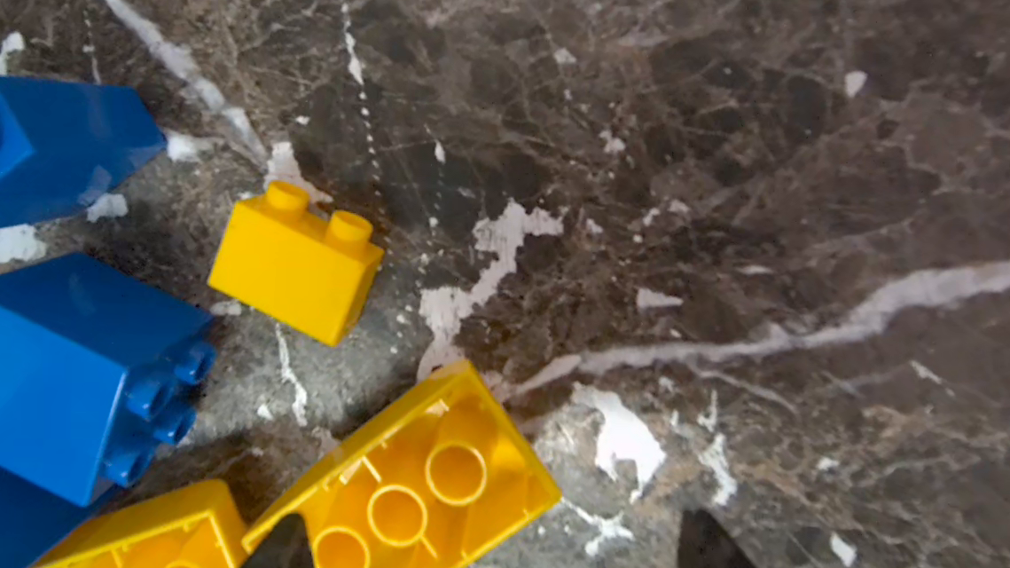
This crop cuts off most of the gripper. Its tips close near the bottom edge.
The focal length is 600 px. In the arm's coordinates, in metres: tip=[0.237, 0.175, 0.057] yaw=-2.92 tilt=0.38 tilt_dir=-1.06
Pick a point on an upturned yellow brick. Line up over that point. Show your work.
Upturned yellow brick: pixel (429, 503)
Where the gripper would land: (509, 447)
Gap right in the image ≈ -0.017 m
Gap up in the image ≈ -0.014 m
Image right, in the arm's axes = (cos(yaw), sin(yaw)) = (cos(-2.92), sin(-2.92)) = (-0.976, -0.220)
Image up, in the arm's axes = (-sin(yaw), cos(yaw)) = (0.220, -0.976)
Move = gap right × image right + gap up × image up = -0.017 × (-0.976, -0.220) + (-0.014) × (0.220, -0.976) = (0.014, 0.017) m
New position = tip + move = (0.237, 0.175) + (0.014, 0.017) = (0.251, 0.192) m
Length of the move = √(0.014² + 0.017²) = 0.022 m
Lined up before the move (within 0.02 m)? 0.022 ≥ 0.02, so no
